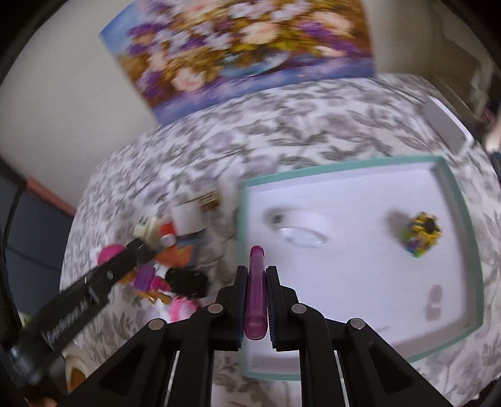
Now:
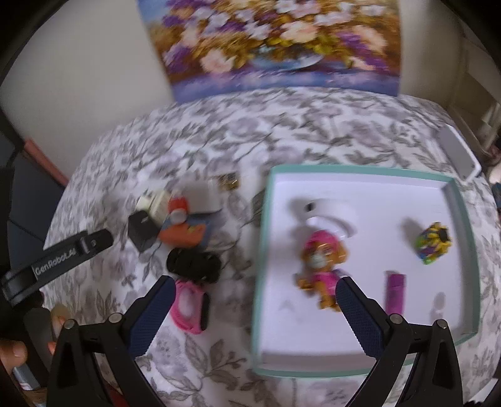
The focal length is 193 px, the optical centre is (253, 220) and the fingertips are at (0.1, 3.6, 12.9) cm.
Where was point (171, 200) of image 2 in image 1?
[162, 225]
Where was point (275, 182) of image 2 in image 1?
[248, 196]
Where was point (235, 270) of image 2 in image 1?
[223, 283]
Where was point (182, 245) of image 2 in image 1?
[174, 266]
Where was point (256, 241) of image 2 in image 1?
[236, 256]
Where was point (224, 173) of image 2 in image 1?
[206, 192]
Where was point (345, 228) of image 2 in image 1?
[318, 235]
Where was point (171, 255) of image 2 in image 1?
[167, 276]
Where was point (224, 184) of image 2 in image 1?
[205, 204]
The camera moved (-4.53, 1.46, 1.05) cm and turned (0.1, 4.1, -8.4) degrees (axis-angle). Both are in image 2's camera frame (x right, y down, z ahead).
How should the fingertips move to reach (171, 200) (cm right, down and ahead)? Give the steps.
Same point in image 1: (162, 225)
Lens distortion: too large to triangulate
Depth by eye ≈ 24.8 cm
Right of the camera ≈ -11.4 cm
Down from the camera ≈ -2.8 cm
Offset = (right, down, depth) − fingertips = (-11.4, -2.8, 24.8) − (0.1, 3.6, 12.9) = (-11.5, -6.4, 11.9) cm
Would closing now pinch that exact spot? no
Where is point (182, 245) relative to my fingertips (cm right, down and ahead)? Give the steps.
Same point in image 1: (174, 266)
Lens distortion: too large to triangulate
Depth by eye ≈ 23.1 cm
Right of the camera ≈ -9.1 cm
Down from the camera ≈ 3.2 cm
Offset = (right, down, depth) − fingertips = (-9.1, 3.2, 23.1) − (0.1, 3.6, 12.9) = (-9.2, -0.4, 10.2) cm
Would closing now pinch that exact spot? no
